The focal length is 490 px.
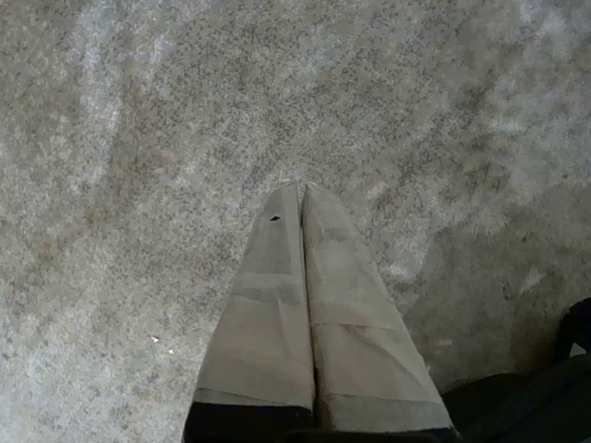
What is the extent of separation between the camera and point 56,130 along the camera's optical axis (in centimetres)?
48.8

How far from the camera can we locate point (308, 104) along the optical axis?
49.7cm

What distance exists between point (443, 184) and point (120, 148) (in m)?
0.338

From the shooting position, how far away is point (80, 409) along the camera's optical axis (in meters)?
0.548

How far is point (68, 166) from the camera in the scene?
495 millimetres

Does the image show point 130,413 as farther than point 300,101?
Yes

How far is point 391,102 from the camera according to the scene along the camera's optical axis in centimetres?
50.2

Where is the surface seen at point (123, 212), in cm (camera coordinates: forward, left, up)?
(50.8, 18.5, 1.0)

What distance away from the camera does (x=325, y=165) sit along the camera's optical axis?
0.510 metres

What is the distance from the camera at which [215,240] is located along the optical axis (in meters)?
0.519

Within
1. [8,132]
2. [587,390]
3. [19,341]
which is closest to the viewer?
[587,390]

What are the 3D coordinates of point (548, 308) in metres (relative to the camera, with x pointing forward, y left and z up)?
(0.552, -0.272, -0.095)

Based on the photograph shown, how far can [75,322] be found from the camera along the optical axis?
0.528 meters

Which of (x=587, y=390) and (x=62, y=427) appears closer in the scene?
(x=587, y=390)

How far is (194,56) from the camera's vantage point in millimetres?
483

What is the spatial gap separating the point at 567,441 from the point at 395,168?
28.3 centimetres

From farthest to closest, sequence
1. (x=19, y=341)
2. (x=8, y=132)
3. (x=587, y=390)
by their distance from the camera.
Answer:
(x=19, y=341) → (x=8, y=132) → (x=587, y=390)

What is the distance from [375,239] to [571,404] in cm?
23.4

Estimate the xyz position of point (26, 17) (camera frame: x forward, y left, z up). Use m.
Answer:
(0.466, 0.271, 0.206)

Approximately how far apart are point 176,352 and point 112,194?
0.625ft

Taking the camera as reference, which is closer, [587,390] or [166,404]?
[587,390]

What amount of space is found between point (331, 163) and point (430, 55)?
0.143 metres

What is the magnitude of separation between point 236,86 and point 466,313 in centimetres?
34.6
